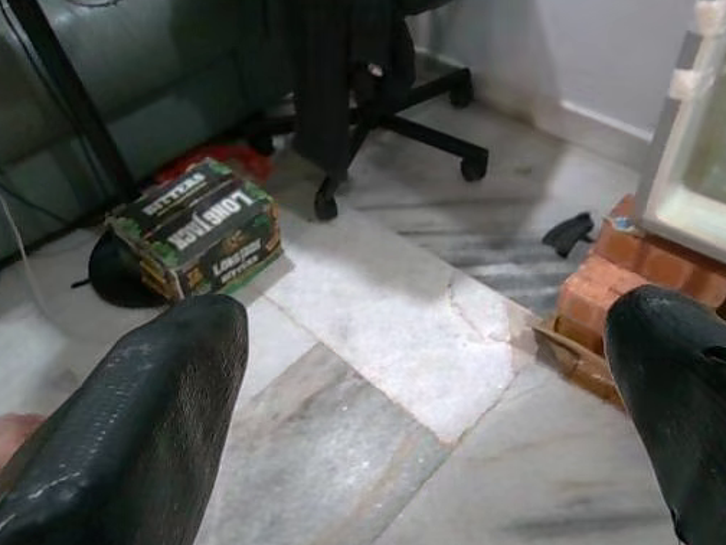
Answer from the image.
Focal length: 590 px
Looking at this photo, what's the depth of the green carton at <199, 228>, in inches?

It's roughly 39.6 in from the lens.

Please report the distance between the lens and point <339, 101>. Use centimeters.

About 94.9 cm.

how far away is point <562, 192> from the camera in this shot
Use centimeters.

It's roughly 118.4 cm from the lens.

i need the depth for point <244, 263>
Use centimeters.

Around 107.4 cm.

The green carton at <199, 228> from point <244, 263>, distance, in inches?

4.2 in

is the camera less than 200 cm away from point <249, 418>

Yes

